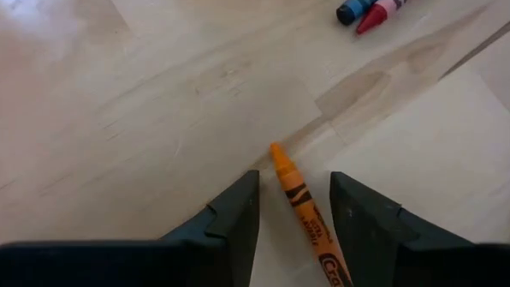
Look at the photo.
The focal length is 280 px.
Could you estimate how far the orange crayon seen at (302, 214) is from the fingertips of the gripper? (in centimetres) 1.3 cm
